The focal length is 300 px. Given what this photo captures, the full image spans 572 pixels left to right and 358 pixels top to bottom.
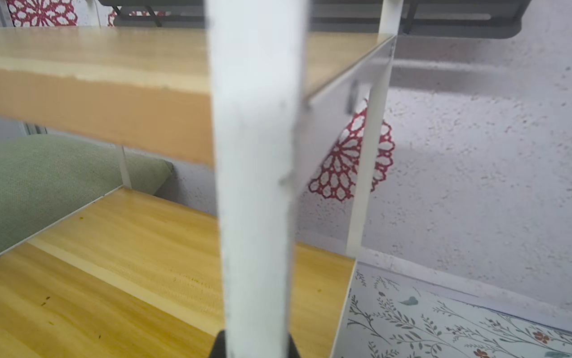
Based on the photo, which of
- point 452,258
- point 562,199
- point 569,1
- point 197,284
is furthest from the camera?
point 452,258

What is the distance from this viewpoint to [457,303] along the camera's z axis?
0.457 m

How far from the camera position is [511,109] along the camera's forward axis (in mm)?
404

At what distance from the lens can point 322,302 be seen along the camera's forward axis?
0.234 m

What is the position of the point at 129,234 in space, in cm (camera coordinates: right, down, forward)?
(-15.8, 5.2, 28.7)

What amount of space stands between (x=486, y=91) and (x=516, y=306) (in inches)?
11.67

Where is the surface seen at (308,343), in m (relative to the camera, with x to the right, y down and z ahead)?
(0.014, 0.102, 0.203)

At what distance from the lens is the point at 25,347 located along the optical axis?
0.602ft

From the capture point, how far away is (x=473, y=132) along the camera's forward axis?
0.427 metres

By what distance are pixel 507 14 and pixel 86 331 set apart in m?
0.414

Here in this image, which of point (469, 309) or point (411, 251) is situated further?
point (411, 251)

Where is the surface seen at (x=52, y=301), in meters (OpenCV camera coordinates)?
(-0.181, 0.088, 0.215)

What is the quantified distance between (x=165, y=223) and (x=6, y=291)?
13.7 cm

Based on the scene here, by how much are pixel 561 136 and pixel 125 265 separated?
50.7 cm

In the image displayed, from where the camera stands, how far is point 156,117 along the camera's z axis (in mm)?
53

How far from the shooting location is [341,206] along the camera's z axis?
1.745ft

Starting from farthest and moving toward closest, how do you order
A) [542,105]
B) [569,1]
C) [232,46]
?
[542,105], [569,1], [232,46]

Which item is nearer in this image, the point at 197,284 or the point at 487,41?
the point at 197,284

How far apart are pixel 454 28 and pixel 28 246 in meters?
0.446

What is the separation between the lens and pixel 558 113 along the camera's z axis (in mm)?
391

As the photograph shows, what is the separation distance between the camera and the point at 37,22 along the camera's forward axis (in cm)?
59.0

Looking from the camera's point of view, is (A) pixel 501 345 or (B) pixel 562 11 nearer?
(B) pixel 562 11

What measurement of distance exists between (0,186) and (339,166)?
1.657ft
